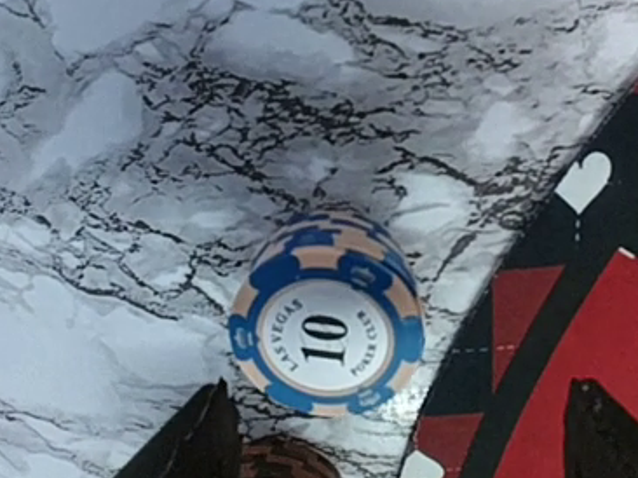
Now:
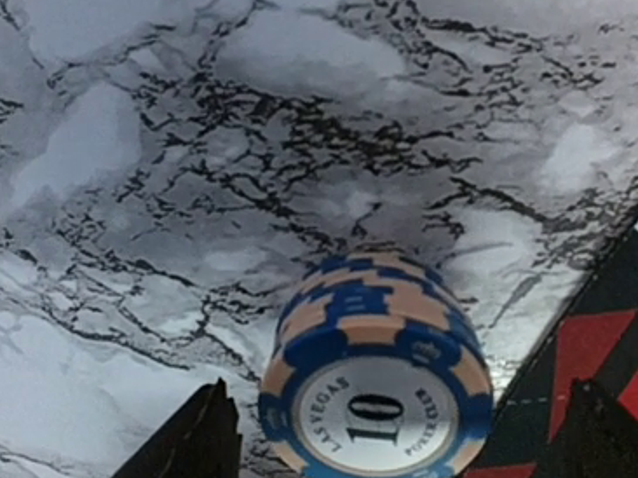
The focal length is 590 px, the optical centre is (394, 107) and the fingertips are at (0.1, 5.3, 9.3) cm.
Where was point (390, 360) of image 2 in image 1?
[335, 284]
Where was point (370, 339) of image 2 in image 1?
[318, 264]
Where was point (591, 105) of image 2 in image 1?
[511, 85]
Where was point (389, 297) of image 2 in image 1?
[336, 235]
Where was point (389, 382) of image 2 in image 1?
[335, 304]
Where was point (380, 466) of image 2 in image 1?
[331, 386]
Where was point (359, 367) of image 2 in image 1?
[311, 289]
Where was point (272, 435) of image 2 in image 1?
[241, 353]
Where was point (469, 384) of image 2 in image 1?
[400, 307]
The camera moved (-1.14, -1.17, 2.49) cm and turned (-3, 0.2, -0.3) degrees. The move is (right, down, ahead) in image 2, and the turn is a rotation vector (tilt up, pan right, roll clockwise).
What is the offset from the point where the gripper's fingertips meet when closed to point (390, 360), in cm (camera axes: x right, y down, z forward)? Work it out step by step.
Same point in image 1: (335, 284)
Lens distortion: too large to triangulate
Estimated depth ≈ 8.7 cm
Right of the camera ≈ -0.1 cm
Down from the camera ≈ 4.0 cm
From the fingertips = (right, down, depth) - fingertips = (-0.1, 4.0, 8.7) - (0.1, 5.3, 9.3) = (-0.2, -1.3, -0.6) cm
Between the fingers? maybe
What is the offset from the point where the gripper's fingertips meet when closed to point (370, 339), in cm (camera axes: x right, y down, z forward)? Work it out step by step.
Same point in image 1: (318, 264)
Lens distortion: noticeable, but triangulation still works here
With the camera's turn undone = (318, 264) rotated by (3, -0.2, 0.3) degrees = (316, 231)
Shift in y = 231 - 339 = -108 px
Pixels from centre = 231 - 107 = 124 px
Depth = (focal length · move down - pixels from centre · move ahead) / shift = (590 · (-1.17) - 124 · 2.49) / (-108) = (-690.3 - 308.76) / (-108) = -999.06 / (-108) = 9.3 cm
Right of the camera ≈ -0.4 cm
Down from the camera ≈ 3.8 cm
From the fingertips = (right, down, depth) - fingertips = (-0.4, 3.8, 9.3) - (0.1, 5.3, 9.3) = (-0.5, -1.5, 0.0) cm
Between the fingers? maybe
